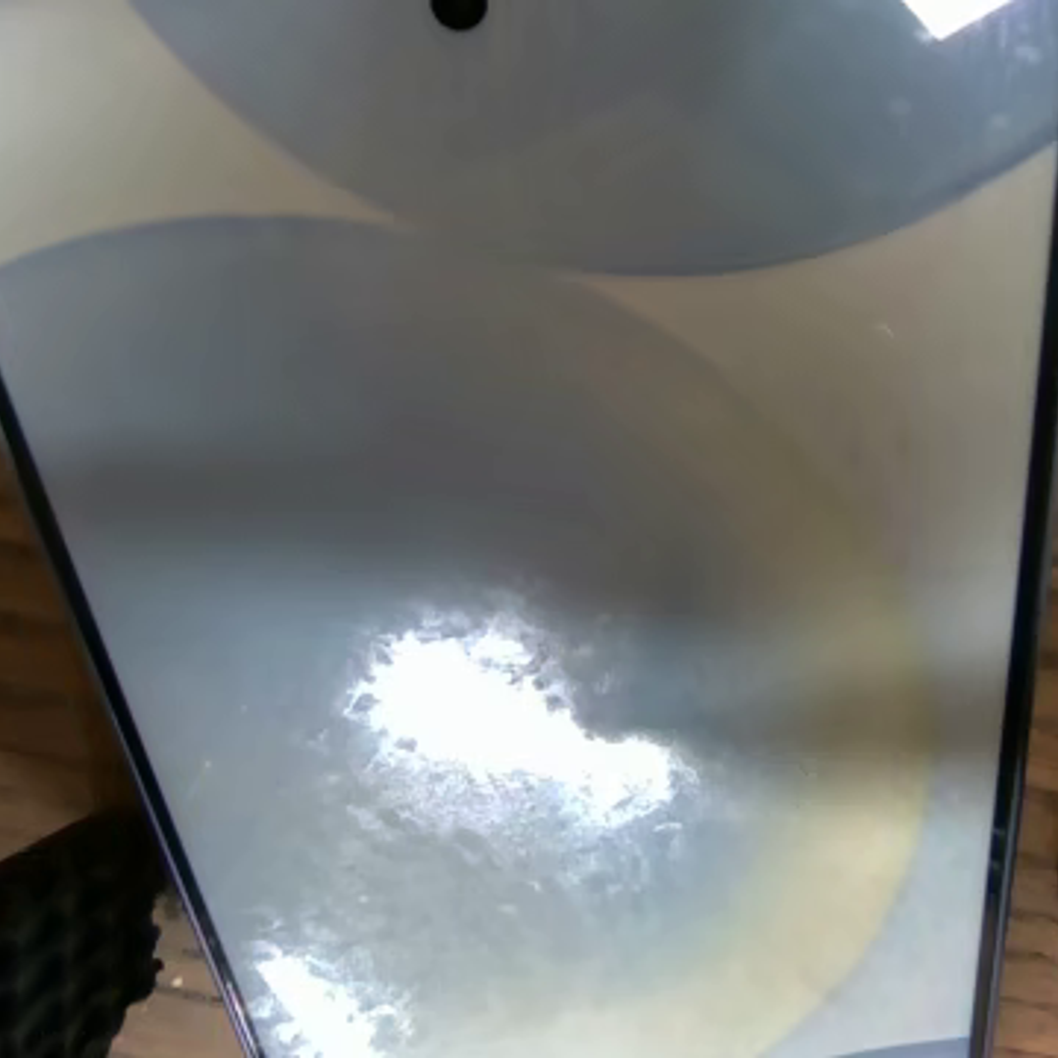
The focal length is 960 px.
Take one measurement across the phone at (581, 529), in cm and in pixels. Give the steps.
Real size ≈ 8.2 cm
Opposite edges: (39, 529), (1047, 529)
Size in pixels = 1047 - 39 = 1008 px
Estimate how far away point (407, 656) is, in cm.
8.1
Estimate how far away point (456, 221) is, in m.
0.065
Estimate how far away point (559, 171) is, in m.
0.064
